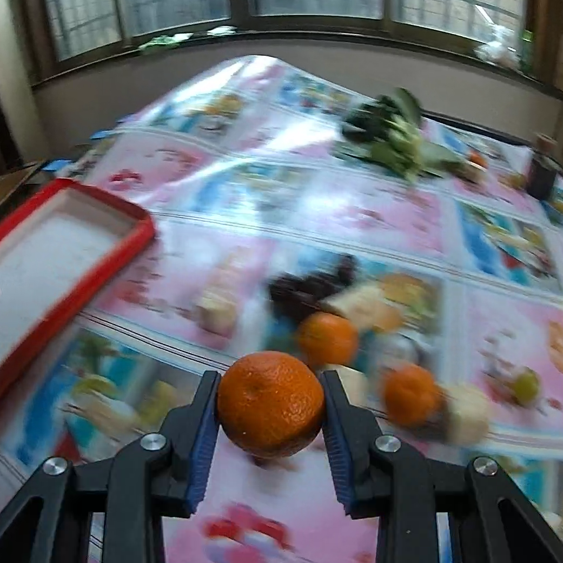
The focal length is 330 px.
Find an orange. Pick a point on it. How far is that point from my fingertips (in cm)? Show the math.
Where the fingertips would meet: pixel (271, 389), depth ≈ 12.9 cm
Orange: pixel (270, 396), depth ≈ 9.3 cm
Forward = object depth - fingertip depth = 9.3 - 12.9 = -3.6 cm
Right of the fingertips ≈ 0.0 cm
Down from the fingertips ≈ -0.8 cm
Total distance = √(forward² + right² + down²) = √((-3.6)² + 0.0² + (-0.8)²) = 3.7 cm
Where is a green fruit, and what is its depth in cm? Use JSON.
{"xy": [525, 386], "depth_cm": 17.1}
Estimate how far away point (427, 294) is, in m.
0.250
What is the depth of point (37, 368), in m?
0.221
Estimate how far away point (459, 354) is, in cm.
21.2
